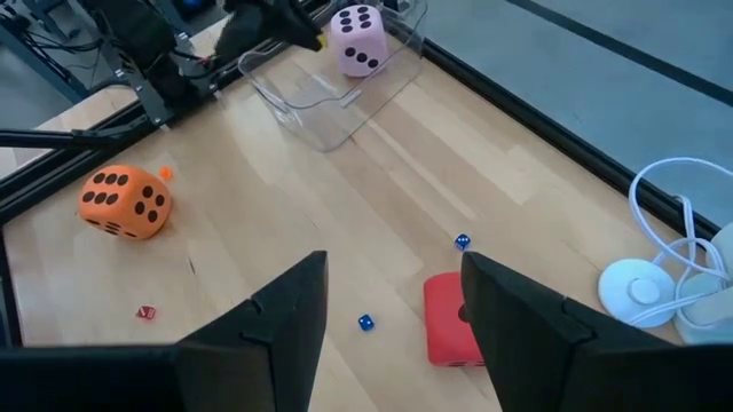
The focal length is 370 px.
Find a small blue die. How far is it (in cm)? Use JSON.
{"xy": [364, 321], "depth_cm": 41.8}
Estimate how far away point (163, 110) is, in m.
0.626
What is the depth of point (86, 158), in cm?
61.0
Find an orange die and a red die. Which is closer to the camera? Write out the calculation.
Orange die: at (126, 199), depth ≈ 47.7 cm
Red die: at (454, 350), depth ≈ 33.0 cm
Comparison: 33.0 < 47.7
Closer: red die
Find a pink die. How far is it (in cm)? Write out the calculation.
Pixel: (357, 29)
Edges: (333, 47), (385, 34)
Span in pixels = √((385 − 333)² + (47 − 34)²) = 54 px
Physical span ≈ 8.3 cm
Distance from the camera = focal length × physical span / span in pixels = 370 × 8.3 / 54 = 56.9 cm
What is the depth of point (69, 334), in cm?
48.1
